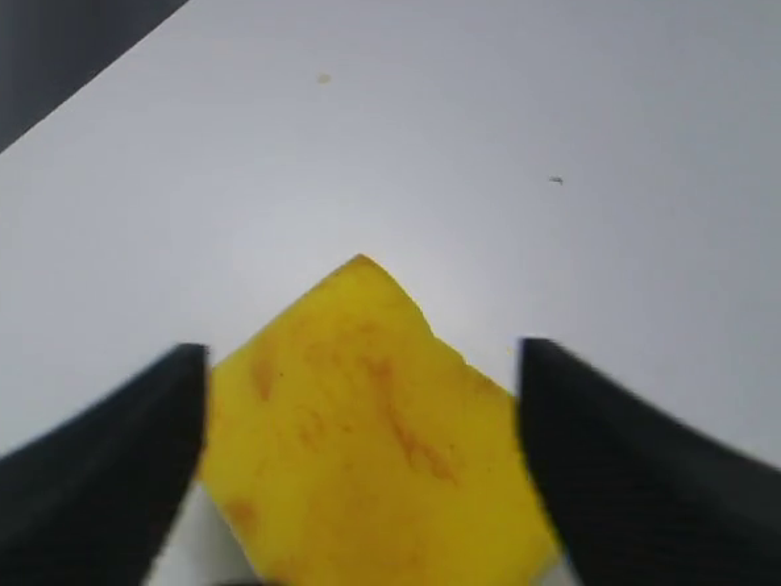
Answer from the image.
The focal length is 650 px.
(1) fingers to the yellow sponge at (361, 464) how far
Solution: 4.2 in.
